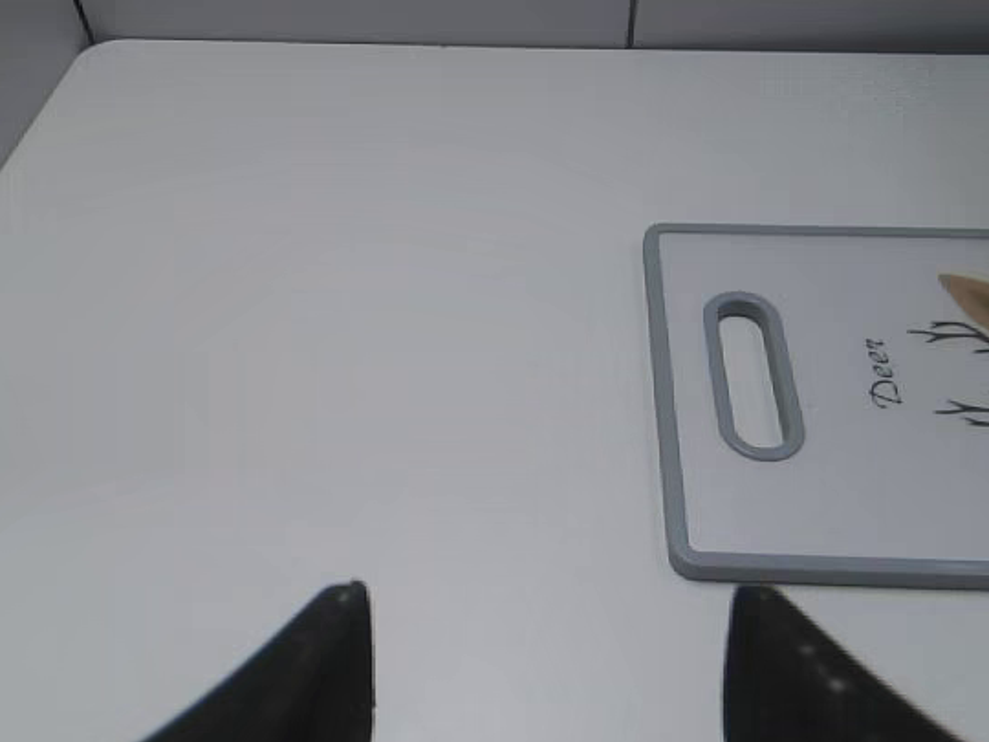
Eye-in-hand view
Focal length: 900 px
The distance separating the grey-rimmed board at pixel (958, 477) from the fingertips is 343 mm.
